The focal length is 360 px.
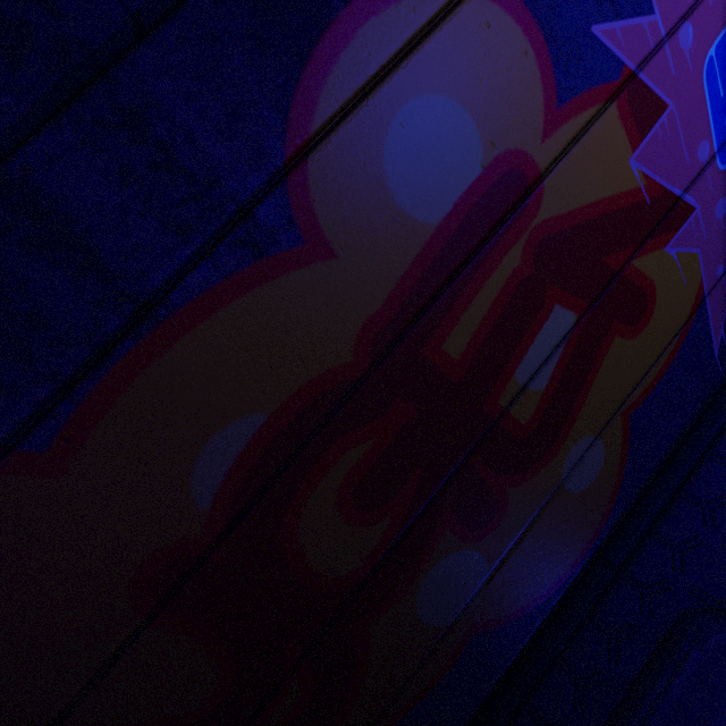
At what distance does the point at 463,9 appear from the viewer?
1571mm

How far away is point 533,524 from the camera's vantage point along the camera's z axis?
2559 mm

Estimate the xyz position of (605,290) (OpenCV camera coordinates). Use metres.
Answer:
(1.55, -0.46, 2.32)

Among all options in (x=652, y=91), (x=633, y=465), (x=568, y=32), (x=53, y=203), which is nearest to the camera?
(x=53, y=203)

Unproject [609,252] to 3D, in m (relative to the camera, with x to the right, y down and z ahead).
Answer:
(1.53, -0.69, 2.26)

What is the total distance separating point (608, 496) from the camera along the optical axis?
286cm

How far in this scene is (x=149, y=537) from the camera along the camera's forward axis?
1539 millimetres

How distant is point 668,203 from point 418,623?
3.16 meters

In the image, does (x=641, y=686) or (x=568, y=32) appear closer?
(x=568, y=32)

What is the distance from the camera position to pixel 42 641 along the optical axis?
1.46 m

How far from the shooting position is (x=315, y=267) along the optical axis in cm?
157

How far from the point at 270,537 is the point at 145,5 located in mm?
2036

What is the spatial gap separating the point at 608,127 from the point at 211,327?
2376mm

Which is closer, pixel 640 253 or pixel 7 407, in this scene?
pixel 7 407

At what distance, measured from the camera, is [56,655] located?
150 cm

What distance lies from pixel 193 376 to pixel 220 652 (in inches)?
56.0

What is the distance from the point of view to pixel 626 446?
280 cm

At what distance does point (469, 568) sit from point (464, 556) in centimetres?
12

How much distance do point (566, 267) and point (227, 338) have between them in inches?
76.0

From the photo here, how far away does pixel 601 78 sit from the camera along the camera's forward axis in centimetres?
194

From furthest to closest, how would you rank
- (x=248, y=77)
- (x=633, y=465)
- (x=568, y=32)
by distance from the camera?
(x=633, y=465) > (x=568, y=32) > (x=248, y=77)

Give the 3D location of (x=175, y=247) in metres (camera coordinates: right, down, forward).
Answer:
(-0.70, -0.43, 1.35)

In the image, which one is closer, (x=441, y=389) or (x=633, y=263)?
(x=441, y=389)
